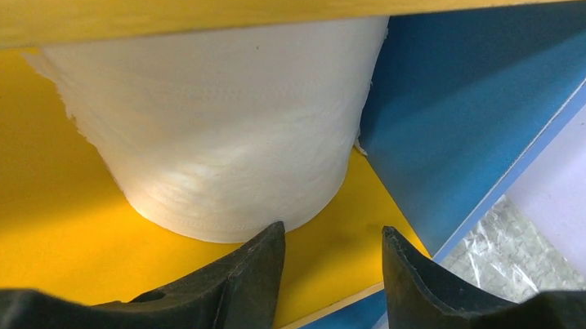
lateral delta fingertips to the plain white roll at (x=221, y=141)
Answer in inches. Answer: 1.2 in to the left, more or less.
